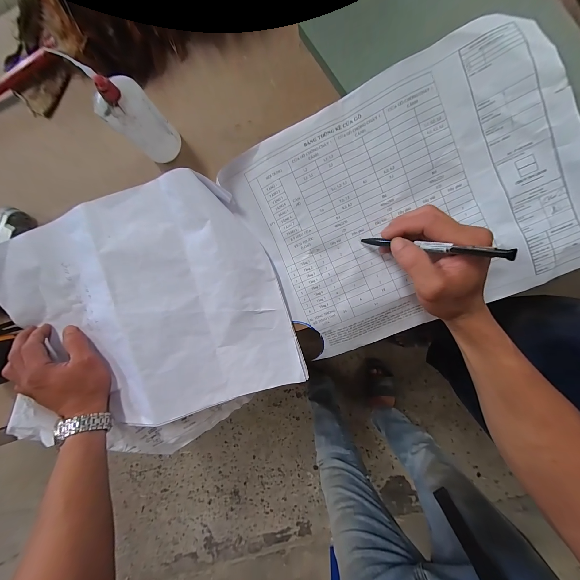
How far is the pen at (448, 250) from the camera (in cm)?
24.9
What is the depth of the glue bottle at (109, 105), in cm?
28.3
